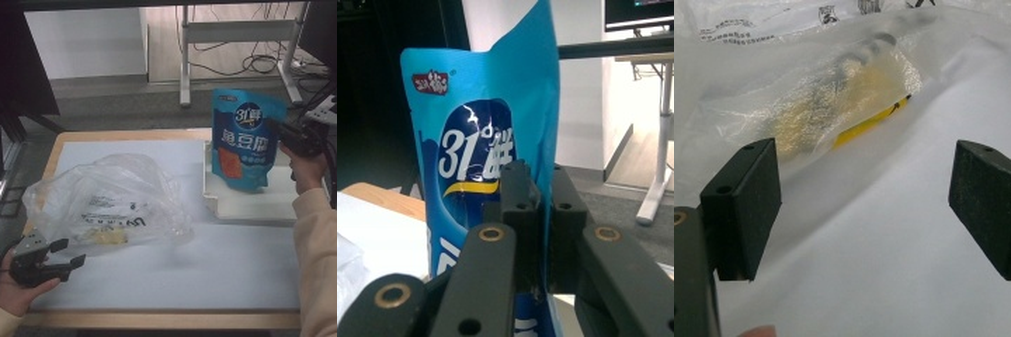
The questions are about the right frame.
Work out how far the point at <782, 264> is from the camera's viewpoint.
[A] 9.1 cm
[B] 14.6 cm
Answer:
B
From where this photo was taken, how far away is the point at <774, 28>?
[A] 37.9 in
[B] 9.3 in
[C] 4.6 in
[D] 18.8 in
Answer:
B
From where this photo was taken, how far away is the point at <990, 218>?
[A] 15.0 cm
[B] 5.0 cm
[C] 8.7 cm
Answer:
C
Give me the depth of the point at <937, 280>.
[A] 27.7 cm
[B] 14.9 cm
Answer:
B
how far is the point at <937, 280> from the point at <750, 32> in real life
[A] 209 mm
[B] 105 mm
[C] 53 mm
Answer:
A
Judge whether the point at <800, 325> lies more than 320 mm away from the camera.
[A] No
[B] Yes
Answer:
A
